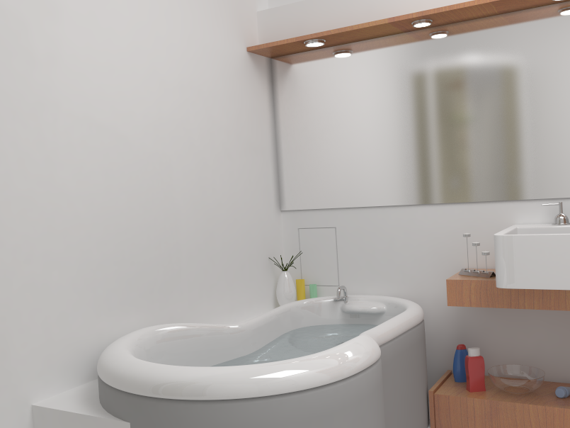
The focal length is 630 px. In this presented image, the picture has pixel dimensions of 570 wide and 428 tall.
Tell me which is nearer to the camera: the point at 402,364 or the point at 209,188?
the point at 402,364

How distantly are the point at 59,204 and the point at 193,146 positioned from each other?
87 centimetres

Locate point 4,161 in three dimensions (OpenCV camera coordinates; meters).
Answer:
(-0.93, -0.18, 2.05)

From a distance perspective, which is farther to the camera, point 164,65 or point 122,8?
point 164,65

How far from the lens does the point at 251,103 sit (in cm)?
345

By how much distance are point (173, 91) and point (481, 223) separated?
1.63 metres

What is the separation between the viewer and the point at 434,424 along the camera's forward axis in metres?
2.97

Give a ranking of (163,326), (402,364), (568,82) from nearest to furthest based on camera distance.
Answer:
1. (163,326)
2. (402,364)
3. (568,82)

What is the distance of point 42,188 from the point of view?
218cm

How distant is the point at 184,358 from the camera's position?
258 centimetres

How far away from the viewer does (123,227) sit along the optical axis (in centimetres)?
253

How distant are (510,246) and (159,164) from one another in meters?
1.51

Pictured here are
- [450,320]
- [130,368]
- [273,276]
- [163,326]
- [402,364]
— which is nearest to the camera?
[130,368]

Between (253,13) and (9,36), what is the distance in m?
1.69

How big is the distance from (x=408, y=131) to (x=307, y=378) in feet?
5.95

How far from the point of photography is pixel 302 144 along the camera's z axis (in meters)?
3.59

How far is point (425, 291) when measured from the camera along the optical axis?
332cm

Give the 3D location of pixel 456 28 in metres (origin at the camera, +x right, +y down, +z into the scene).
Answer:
(0.84, -0.91, 3.15)

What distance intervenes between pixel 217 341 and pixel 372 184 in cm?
126

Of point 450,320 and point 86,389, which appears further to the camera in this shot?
point 450,320

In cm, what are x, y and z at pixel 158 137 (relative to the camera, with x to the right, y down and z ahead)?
(-56, -34, 274)

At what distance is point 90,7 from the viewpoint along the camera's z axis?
242 cm

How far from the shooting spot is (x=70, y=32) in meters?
2.32
